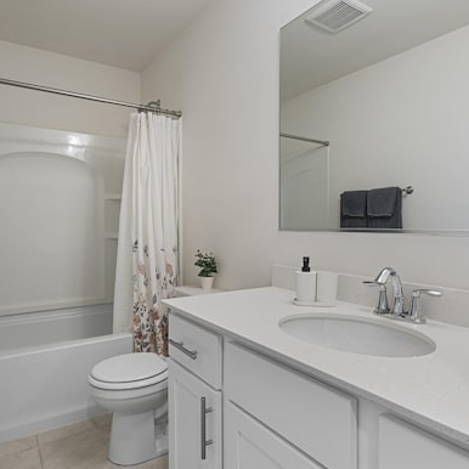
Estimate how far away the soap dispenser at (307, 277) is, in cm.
123.2
